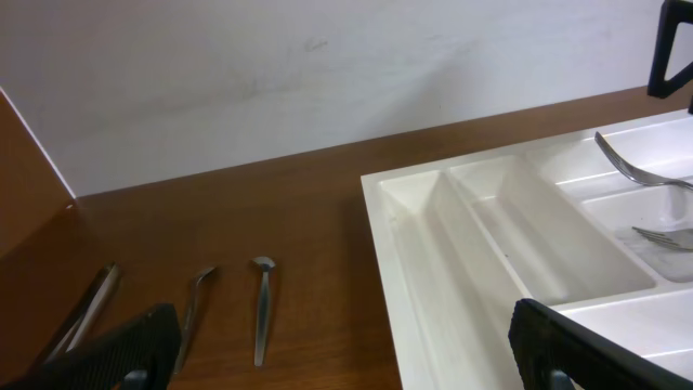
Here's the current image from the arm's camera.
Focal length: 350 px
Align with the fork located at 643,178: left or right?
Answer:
right
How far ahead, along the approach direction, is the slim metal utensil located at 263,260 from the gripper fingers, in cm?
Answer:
~25.1 cm
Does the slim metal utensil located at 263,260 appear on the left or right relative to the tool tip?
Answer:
left
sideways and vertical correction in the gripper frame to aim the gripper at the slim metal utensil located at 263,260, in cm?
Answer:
left by 9.5 cm / down by 16.6 cm
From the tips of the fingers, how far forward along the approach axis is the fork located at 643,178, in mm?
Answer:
~285 mm
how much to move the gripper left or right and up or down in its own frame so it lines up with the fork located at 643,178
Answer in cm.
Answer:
right by 32.8 cm / down by 8.0 cm
